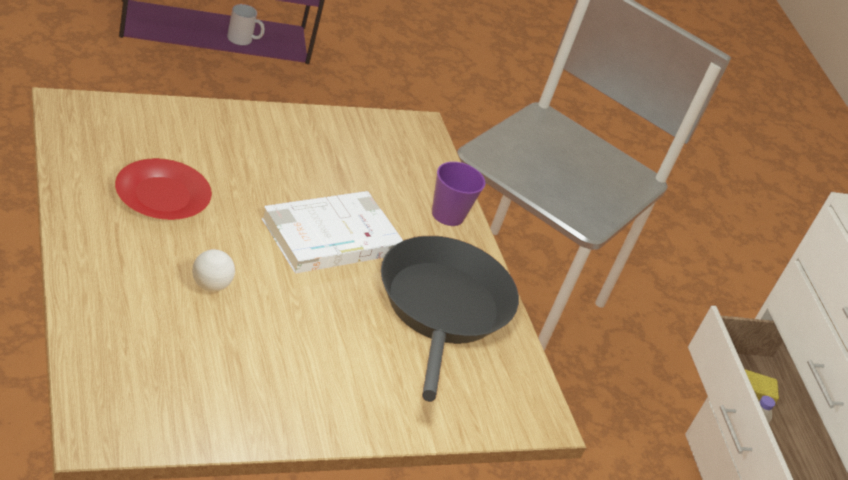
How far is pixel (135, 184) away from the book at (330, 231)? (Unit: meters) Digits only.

0.34

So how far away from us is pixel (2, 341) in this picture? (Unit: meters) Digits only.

2.84

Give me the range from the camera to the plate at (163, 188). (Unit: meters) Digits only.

2.12

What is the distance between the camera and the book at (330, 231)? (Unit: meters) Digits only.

2.11

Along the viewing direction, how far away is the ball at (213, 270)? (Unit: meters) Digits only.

1.92

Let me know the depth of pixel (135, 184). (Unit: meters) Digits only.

2.10

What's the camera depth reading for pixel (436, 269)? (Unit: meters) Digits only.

2.14

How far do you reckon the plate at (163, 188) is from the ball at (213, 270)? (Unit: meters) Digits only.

0.27

